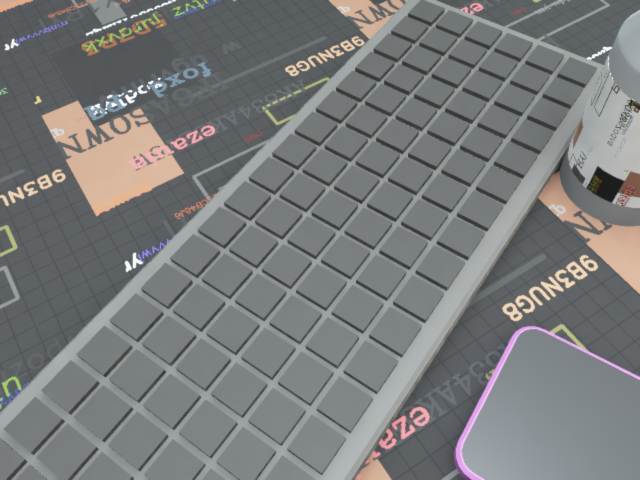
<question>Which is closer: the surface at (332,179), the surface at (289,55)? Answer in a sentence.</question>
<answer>Between the surface at (289,55) and the surface at (332,179), the nearer to the camera turns out to be the surface at (332,179).</answer>
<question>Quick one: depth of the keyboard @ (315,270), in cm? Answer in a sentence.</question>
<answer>From the lens, the keyboard @ (315,270) is about 28.6 cm away.</answer>
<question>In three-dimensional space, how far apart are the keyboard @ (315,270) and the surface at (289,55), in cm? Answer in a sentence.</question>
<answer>The distance from the keyboard @ (315,270) to the surface at (289,55) is 16.5 cm.</answer>
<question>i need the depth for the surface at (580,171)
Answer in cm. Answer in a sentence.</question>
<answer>The camera sees the surface at (580,171) at a depth of 30.9 cm.</answer>
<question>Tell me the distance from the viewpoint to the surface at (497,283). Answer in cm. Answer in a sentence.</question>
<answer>In camera coordinates, the surface at (497,283) has a depth of 29.9 cm.</answer>
